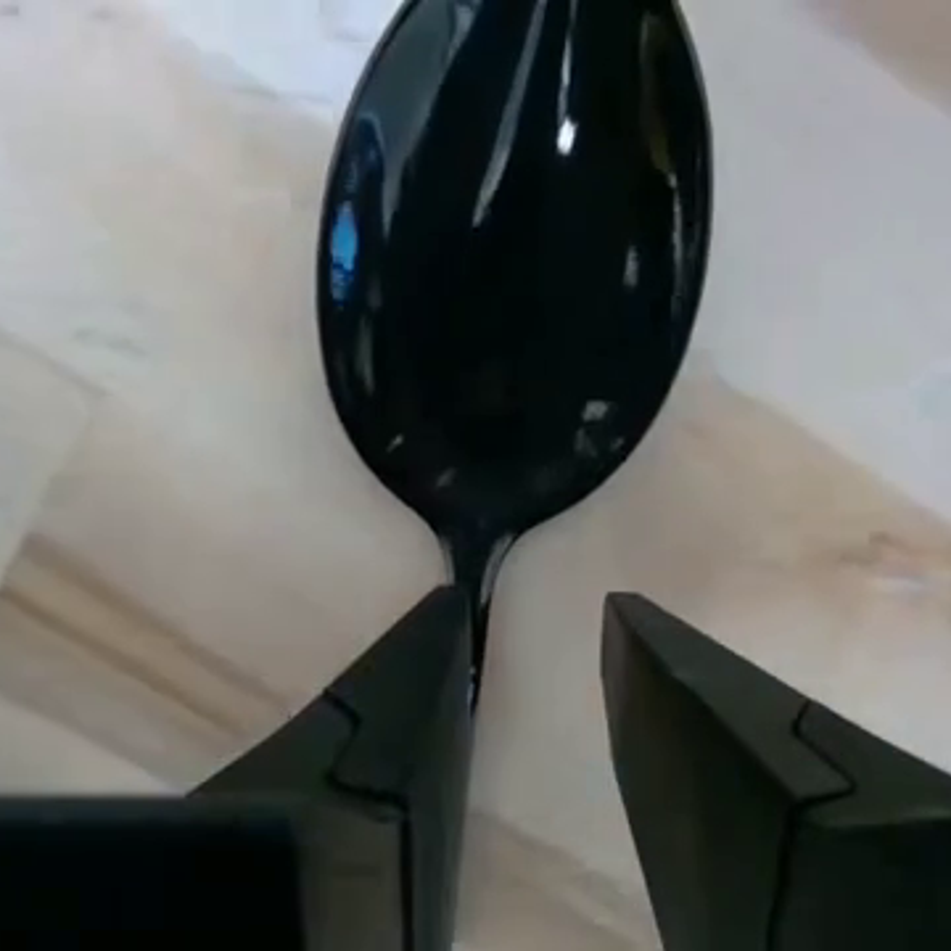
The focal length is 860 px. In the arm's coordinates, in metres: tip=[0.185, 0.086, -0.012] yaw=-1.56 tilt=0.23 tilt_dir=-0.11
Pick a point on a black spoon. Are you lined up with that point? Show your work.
Black spoon: at (516, 233)
Where the gripper would land: (535, 609)
Offset right in the image ~ -0.004 m
Offset up in the image ~ 0.047 m
Image right, in the arm's axes = (cos(yaw), sin(yaw)) = (cos(-1.56), sin(-1.56)) = (0.011, -1.000)
Image up, in the arm's axes = (-sin(yaw), cos(yaw)) = (1.000, 0.011)
Move = offset right * image right + offset up * image up = -0.004 * (0.011, -1.000) + 0.047 * (1.000, 0.011) = (0.047, 0.005) m
Goal = tip + move = (0.185, 0.086) + (0.047, 0.005) = (0.232, 0.091) m
Distance to move = sqrt(0.047**2 + 0.005**2) = 0.047 m
Lined up (within 0.02 m)? 0.047 >= 0.02, so no
